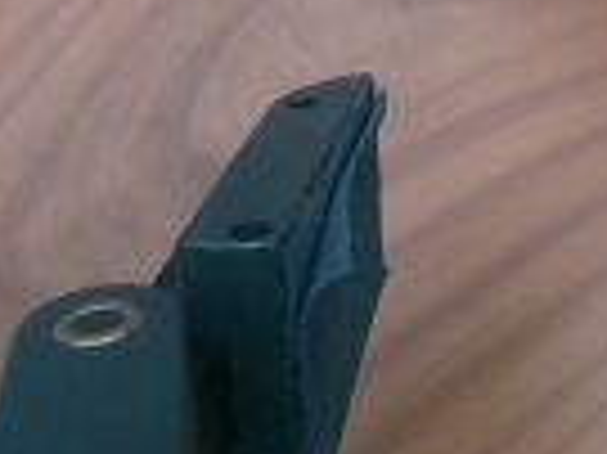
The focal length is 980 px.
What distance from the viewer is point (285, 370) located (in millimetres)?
78

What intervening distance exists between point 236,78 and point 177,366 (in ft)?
0.326

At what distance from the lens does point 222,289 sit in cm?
7.7

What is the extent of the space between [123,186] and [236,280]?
3.44 inches

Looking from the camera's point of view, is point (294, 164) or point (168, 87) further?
point (168, 87)

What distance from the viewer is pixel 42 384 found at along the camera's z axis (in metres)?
0.070

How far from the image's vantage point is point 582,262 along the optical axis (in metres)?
0.154

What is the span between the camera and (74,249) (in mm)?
159

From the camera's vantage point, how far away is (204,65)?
0.163 meters

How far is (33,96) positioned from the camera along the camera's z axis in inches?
6.45

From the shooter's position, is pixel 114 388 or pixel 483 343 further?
pixel 483 343

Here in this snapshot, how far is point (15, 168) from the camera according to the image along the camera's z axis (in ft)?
0.531

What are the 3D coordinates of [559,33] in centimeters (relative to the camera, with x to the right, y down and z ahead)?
(4.4, -3.3, 16.1)

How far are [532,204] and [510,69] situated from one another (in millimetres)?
23

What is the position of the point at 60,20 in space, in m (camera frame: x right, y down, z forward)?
(-0.038, -0.034, 0.166)

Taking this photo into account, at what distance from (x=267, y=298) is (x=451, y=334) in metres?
0.082

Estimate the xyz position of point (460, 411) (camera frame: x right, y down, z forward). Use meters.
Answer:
(0.024, 0.028, 0.151)

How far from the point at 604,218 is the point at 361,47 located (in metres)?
0.049

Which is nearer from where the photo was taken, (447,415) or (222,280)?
(222,280)

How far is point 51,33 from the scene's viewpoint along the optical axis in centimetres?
16.6
